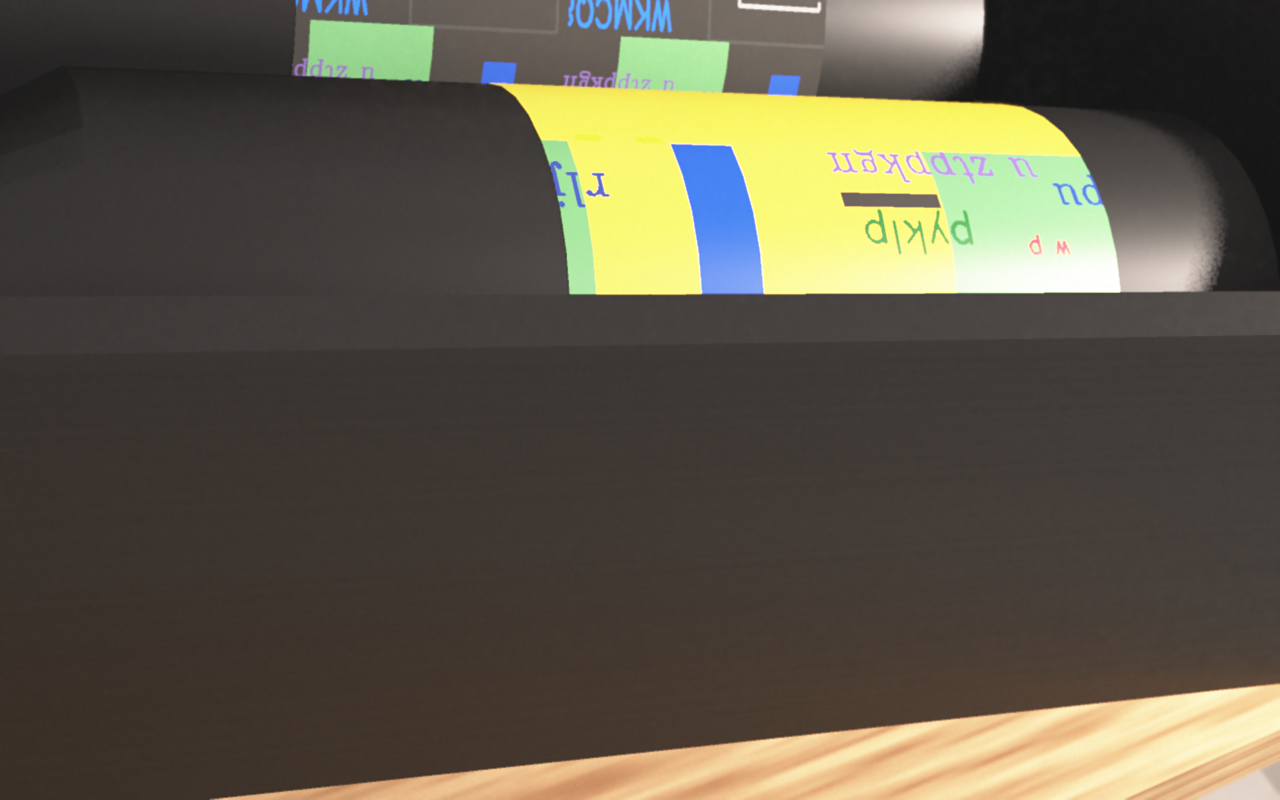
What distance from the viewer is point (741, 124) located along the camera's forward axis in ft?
1.21

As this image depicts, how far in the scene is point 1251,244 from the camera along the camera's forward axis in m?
0.40

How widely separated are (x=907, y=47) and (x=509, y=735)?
0.578 ft

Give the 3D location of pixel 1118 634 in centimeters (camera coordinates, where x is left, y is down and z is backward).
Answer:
(-9.7, 4.7, -40.0)

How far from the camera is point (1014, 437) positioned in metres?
0.33

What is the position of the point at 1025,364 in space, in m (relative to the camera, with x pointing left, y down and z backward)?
(-0.061, -0.006, -0.311)

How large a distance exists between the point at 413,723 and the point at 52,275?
0.10 meters

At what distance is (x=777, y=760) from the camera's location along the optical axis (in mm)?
389

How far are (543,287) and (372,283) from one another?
0.098 ft

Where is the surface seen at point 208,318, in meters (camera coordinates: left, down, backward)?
(0.056, -0.011, -0.258)

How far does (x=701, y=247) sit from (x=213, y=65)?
0.10 metres

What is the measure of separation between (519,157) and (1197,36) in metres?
0.19

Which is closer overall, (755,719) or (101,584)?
(101,584)

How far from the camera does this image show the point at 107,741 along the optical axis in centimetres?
32.2

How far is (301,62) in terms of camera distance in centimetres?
38.0

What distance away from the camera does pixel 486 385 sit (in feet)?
0.91

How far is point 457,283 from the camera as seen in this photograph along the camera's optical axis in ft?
1.08

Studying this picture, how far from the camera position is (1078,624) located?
391mm

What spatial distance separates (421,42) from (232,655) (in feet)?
0.45

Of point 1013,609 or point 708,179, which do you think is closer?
point 708,179

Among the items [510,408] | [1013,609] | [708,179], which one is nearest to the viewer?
[510,408]

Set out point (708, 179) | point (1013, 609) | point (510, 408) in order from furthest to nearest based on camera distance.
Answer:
point (1013, 609)
point (708, 179)
point (510, 408)

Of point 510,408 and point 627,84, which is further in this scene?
point 627,84
